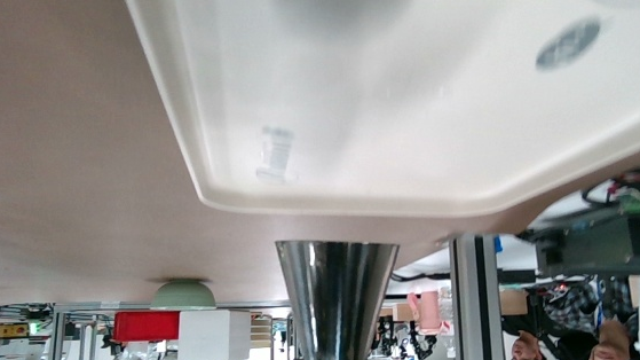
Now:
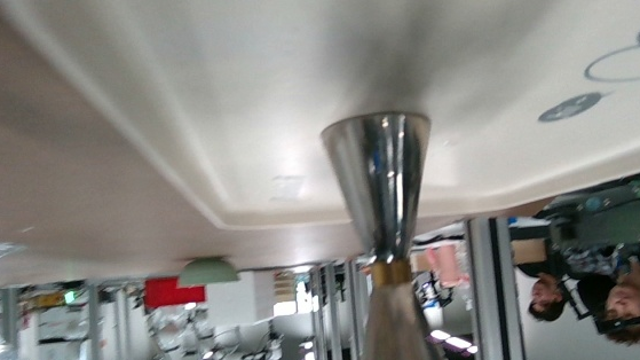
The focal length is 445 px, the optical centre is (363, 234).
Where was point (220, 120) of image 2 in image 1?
[214, 7]
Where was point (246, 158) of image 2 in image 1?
[236, 87]
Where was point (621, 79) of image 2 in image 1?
out of view
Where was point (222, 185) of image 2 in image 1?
[208, 135]
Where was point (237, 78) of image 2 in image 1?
out of view
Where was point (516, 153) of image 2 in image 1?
[510, 123]
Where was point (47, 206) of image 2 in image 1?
[19, 155]
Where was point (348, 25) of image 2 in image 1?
out of view
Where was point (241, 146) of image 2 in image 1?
[232, 61]
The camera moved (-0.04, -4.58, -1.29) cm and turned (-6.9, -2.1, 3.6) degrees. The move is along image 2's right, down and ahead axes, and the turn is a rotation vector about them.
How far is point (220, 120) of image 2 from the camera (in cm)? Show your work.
Same point in image 1: (214, 7)
Lens distortion: small
Corrected for the turn = (214, 7) rotated by (6.9, 2.1, -3.6) degrees = (206, -52)
Disparity in y = -52 - 120 = -172 px
Pixels from centre = -52 - 234 = -286 px
Depth = (focal length * move down - pixels from centre * move ahead) / disparity = (445 * (-4.58) - (-286) * (-1.29)) / (-172) = (-2038.1 - 368.94) / (-172) = -2407.04 / (-172) = 14.0 cm
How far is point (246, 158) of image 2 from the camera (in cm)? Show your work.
Same point in image 1: (236, 87)
Lens distortion: small
Corrected for the turn = (236, 87) rotated by (6.9, 2.1, -3.6) degrees = (237, 35)
Disparity in y = 35 - 158 = -123 px
Pixels from centre = 35 - 234 = -199 px
Depth = (focal length * move down - pixels from centre * move ahead) / disparity = (445 * (-4.58) - (-199) * (-1.29)) / (-123) = (-2038.1 - 256.71) / (-123) = -2294.81 / (-123) = 18.7 cm
